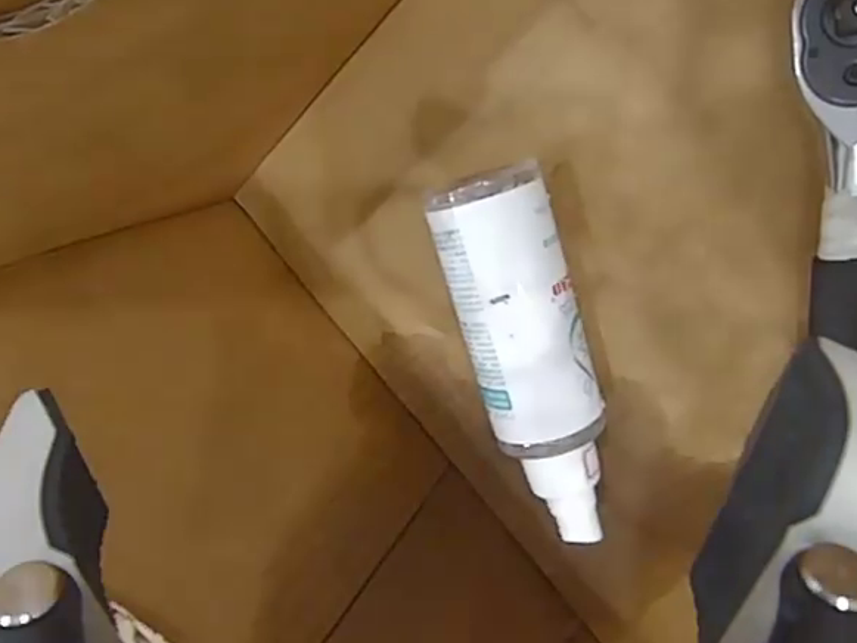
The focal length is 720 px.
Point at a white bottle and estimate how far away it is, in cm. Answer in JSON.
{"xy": [491, 227], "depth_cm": 22.2}
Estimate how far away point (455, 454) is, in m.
0.30
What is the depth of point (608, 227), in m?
0.24
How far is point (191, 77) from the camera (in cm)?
18.4
